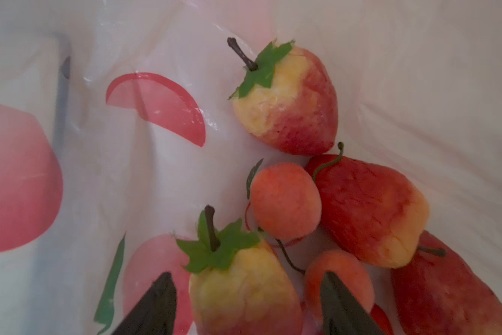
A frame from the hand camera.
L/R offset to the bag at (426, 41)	right 17.2 cm
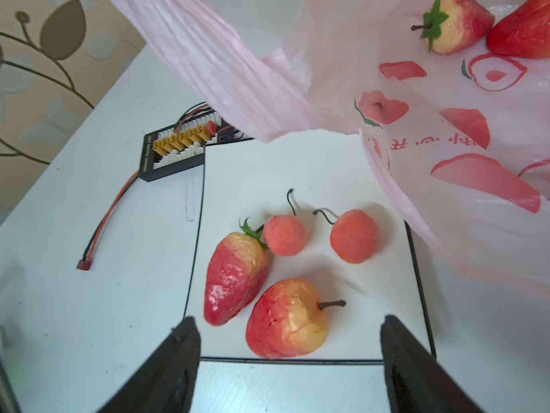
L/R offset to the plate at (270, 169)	left 1.8 cm
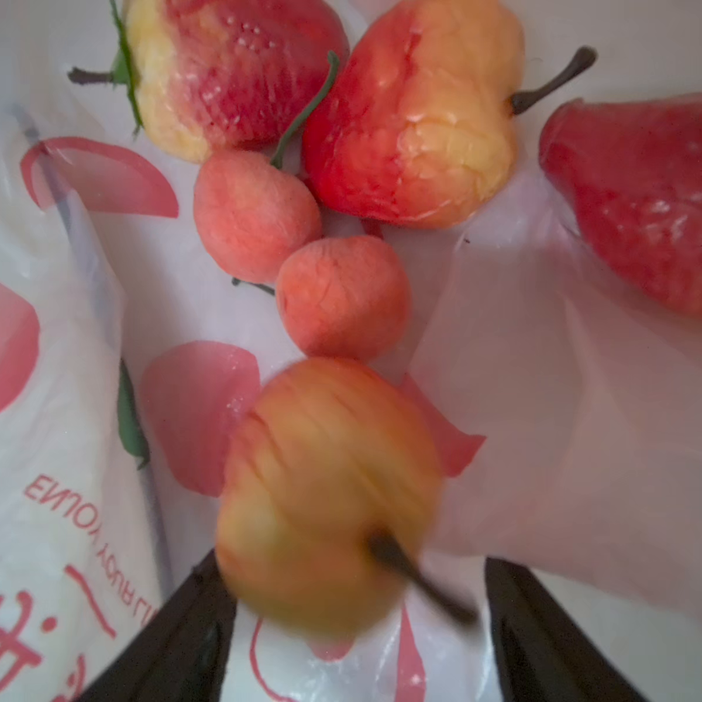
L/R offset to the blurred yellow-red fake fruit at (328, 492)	left 0.6 cm
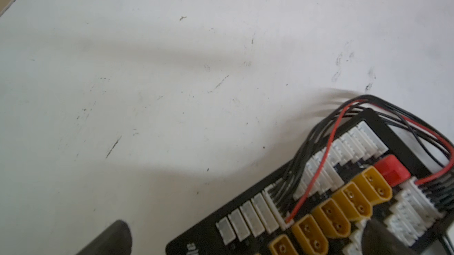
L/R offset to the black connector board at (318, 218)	right 3.6 cm
